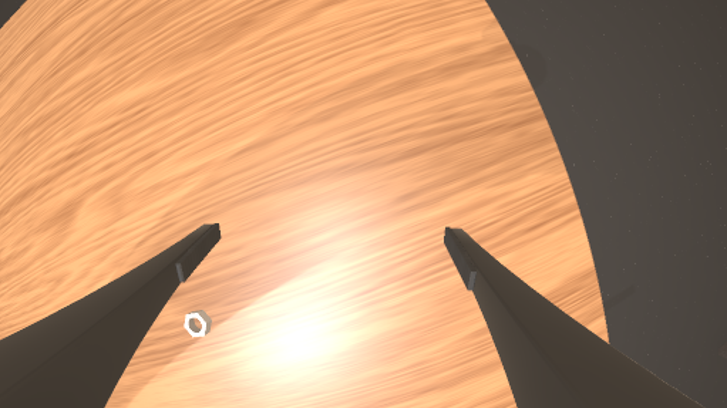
The range from the camera to the spot at pixel (527, 172) is 24.4 centimetres.
Straight-line distance, the nut @ (192, 324) to the spot at pixel (635, 287): 124.9 centimetres.
The spot at pixel (248, 363) and the spot at pixel (455, 275) are 17.5 centimetres apart.
From the camera's viewpoint, the closer of the spot at pixel (635, 287) and the nut @ (192, 324) is the nut @ (192, 324).
The z-distance from the camera to the spot at pixel (633, 29) is 92.9 centimetres.
Straight-line distance, the spot at pixel (125, 258) to the spot at pixel (527, 172): 33.9 centimetres.
